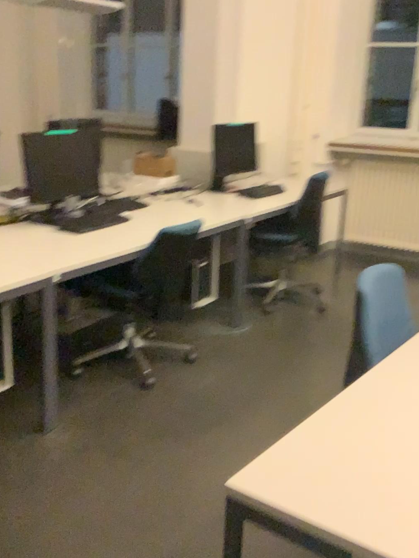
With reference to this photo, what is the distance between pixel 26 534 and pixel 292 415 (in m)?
1.37

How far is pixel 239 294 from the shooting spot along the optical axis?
15.5 ft

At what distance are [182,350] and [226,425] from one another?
2.82 feet

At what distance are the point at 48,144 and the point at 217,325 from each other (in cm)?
152

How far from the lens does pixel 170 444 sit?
2.87m

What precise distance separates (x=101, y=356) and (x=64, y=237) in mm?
701

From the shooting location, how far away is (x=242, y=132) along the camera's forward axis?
4917mm

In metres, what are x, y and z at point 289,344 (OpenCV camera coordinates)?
(0.48, 0.39, 4.01)

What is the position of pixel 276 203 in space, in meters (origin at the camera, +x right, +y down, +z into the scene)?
(0.45, -0.50, 4.46)

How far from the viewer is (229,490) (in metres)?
1.33

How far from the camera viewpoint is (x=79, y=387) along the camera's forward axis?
3.31 m

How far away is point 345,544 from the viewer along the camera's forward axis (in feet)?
3.93

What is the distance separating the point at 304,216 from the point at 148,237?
5.18 feet

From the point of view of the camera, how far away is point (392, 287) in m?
2.11

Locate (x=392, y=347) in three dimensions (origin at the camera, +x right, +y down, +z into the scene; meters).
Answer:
(0.57, 0.21, 2.11)

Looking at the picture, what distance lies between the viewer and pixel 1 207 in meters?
3.97

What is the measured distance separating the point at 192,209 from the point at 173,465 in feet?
5.72

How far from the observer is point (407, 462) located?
1.43 metres
